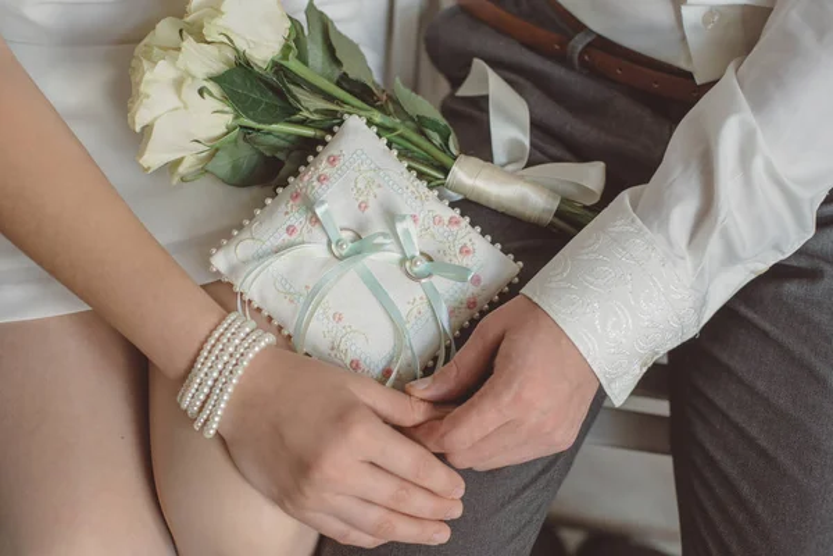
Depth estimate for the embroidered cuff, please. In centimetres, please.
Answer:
62.6 centimetres
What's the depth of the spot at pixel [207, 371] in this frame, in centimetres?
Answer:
62.8 centimetres
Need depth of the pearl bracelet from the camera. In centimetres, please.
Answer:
62.7 centimetres
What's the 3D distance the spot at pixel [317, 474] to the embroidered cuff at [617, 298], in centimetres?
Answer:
17.0 centimetres
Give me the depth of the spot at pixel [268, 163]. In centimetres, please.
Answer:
69.4 centimetres
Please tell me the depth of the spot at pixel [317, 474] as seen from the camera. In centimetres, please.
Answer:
59.9 centimetres
